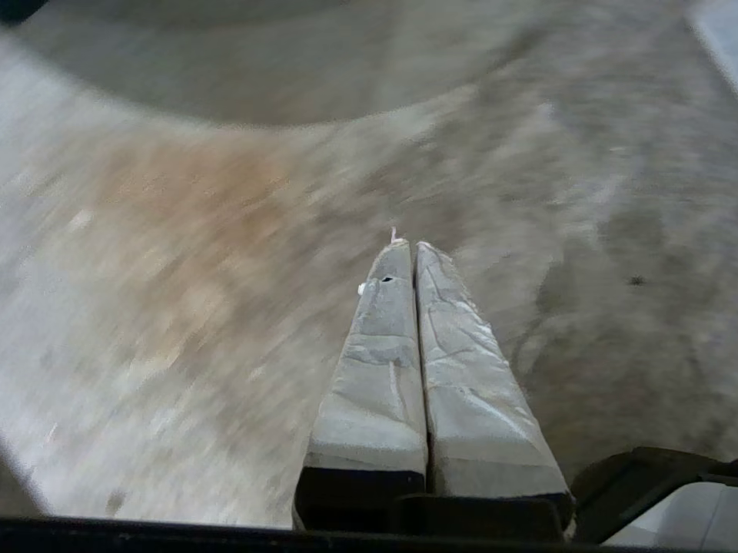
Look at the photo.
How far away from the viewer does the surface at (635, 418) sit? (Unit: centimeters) 59 cm
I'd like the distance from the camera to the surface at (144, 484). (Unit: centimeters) 58 cm
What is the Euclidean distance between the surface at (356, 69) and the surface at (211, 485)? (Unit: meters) 0.54 m
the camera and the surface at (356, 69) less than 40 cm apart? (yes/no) no
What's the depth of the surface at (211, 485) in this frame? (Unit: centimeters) 58 cm
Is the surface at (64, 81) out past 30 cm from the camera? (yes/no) yes
